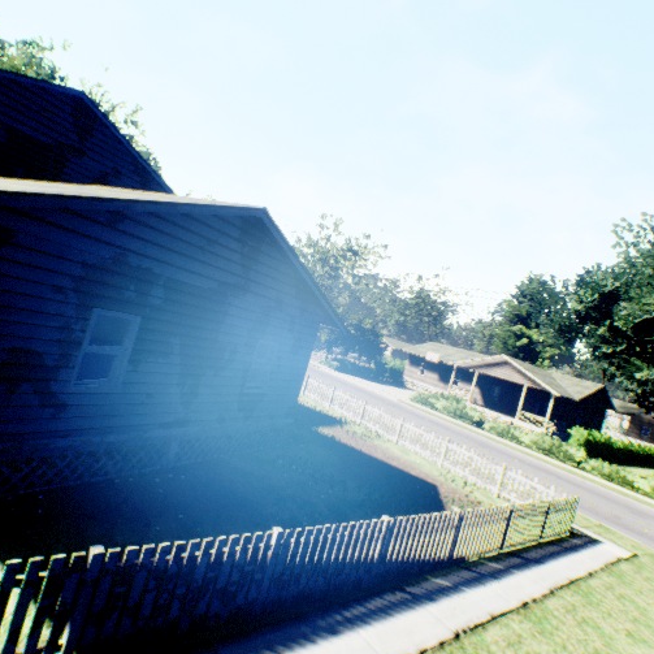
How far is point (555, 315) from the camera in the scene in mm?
34715

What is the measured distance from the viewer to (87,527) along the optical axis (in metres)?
6.99

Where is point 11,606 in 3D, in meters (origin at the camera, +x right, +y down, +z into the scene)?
(-3.86, 3.40, 5.08)

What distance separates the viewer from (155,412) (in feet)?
30.6

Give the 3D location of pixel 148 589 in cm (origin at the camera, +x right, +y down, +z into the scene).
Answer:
(-213, 312, 501)

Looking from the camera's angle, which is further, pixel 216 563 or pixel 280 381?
pixel 280 381

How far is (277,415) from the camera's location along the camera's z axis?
1371 cm

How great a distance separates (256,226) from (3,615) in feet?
28.2

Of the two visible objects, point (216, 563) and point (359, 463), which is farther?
point (359, 463)

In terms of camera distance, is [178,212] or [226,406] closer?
[178,212]

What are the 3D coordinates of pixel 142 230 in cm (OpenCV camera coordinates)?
(-360, -188, 790)

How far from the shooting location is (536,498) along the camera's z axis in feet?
50.3

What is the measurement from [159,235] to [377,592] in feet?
25.7

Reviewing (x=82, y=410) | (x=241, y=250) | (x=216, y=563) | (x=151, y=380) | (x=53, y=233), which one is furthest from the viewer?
(x=241, y=250)

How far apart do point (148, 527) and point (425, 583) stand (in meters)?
5.39

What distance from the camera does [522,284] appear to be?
5827cm

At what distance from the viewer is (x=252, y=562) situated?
5.96 meters

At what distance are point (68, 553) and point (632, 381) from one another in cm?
3106

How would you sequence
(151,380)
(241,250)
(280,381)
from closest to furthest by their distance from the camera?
1. (151,380)
2. (241,250)
3. (280,381)

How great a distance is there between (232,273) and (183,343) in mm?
2098

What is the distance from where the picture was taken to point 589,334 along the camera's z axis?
1151 inches

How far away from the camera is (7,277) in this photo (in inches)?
243

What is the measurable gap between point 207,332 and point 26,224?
4.55m
